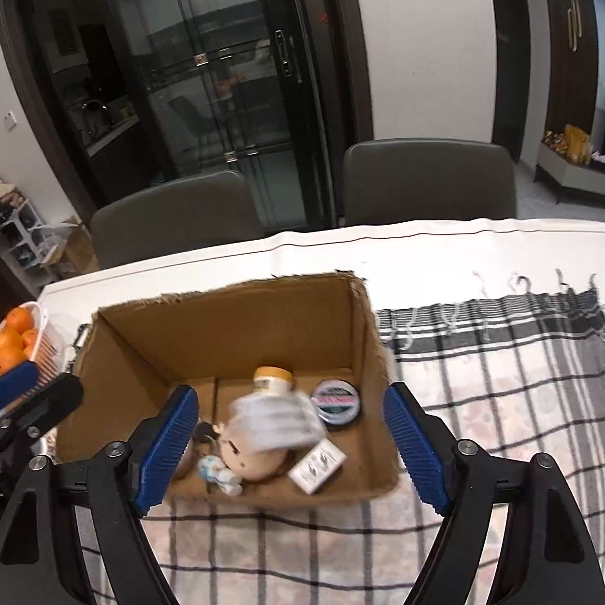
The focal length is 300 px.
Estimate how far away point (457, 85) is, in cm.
82.8
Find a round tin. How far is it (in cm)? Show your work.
Position in the image: (337, 402)
Endpoints: (327, 379), (347, 424)
Size in the image = sqrt((347 - 327)**2 + (424 - 379)**2) = 49 px
Real size ~ 4.7 cm
Distance = focal length * real size / size in the image = 300 * 4.7 / 49 = 28.8 cm
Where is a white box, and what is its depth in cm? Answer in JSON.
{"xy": [317, 465], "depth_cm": 23.4}
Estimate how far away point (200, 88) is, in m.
0.991
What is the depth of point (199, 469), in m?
0.249
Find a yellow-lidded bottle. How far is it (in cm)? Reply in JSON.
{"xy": [272, 381], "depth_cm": 28.1}
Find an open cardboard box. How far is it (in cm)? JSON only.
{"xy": [199, 330], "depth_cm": 25.9}
